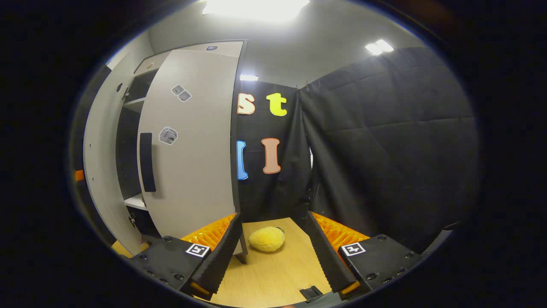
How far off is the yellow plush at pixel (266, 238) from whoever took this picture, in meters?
0.549 m

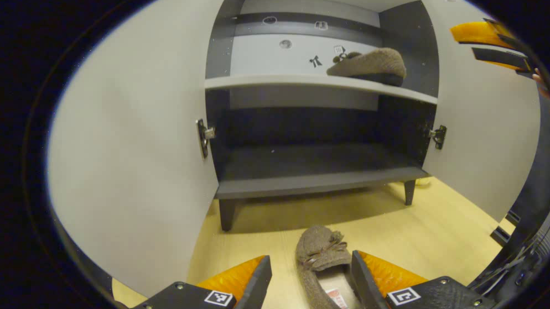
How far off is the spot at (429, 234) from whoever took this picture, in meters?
0.244 m

